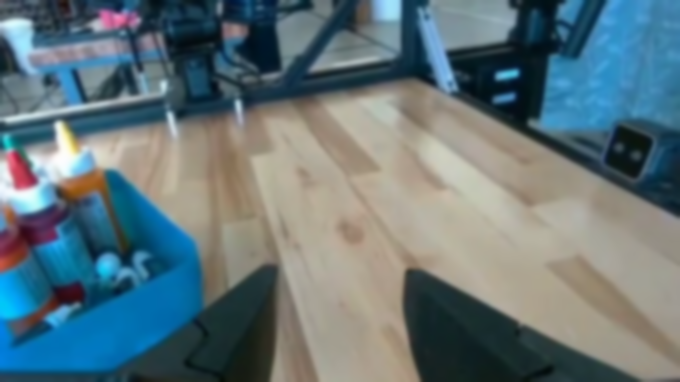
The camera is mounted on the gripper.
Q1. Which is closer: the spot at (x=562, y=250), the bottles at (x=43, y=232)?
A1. The bottles at (x=43, y=232) is nearer.

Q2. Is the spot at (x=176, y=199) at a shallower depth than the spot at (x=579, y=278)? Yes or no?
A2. No.

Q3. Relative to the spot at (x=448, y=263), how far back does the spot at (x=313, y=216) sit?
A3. 58 mm behind.

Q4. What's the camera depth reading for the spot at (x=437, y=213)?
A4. The spot at (x=437, y=213) sits about 364 mm away.

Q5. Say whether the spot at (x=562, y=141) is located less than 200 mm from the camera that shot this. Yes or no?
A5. No.

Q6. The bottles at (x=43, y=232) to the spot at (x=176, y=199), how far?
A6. My estimate is 137 mm.

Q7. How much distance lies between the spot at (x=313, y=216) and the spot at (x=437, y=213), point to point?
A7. Around 103 mm, point to point.

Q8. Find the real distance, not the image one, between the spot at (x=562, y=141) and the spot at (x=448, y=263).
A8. About 236 mm, straight-line.

